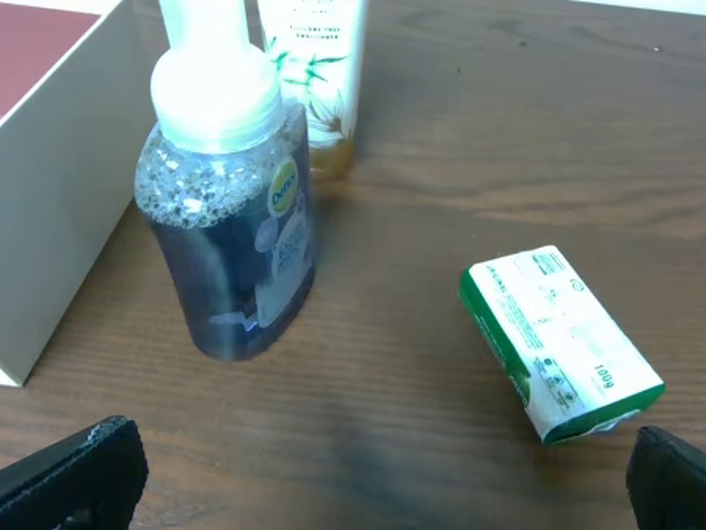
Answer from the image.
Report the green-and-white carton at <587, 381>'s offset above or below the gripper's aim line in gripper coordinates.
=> down by 57 mm
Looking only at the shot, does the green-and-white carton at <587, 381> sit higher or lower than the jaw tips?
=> higher
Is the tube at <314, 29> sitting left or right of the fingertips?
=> left
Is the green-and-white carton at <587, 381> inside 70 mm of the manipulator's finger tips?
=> nope
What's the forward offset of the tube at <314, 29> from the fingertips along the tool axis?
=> 208 mm
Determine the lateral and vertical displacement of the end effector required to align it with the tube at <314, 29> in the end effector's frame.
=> left by 33 mm, up by 80 mm
